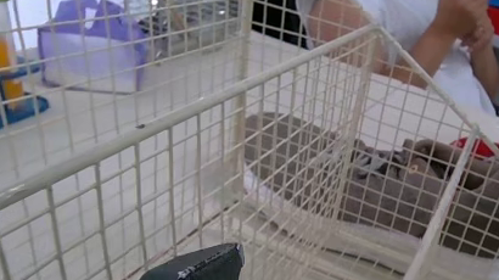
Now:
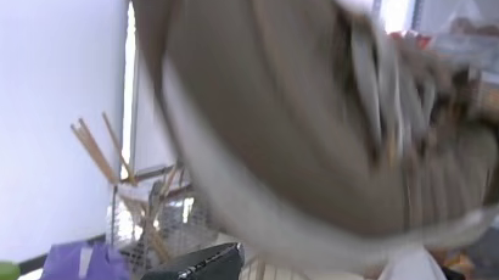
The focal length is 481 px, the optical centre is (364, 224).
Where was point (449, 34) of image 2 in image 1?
out of view
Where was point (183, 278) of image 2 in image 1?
on the gripper
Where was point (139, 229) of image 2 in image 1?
out of view
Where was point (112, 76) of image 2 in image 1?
out of view
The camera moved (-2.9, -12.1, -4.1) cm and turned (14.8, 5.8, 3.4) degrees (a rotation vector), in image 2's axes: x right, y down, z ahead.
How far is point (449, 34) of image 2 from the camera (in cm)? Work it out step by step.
Same point in image 1: out of view, so can't triangulate
Depth ≈ 156.2 cm
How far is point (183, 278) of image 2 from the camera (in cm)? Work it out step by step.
Same point in image 1: it moves with the camera, so can't triangulate
Depth ≈ 7.6 cm
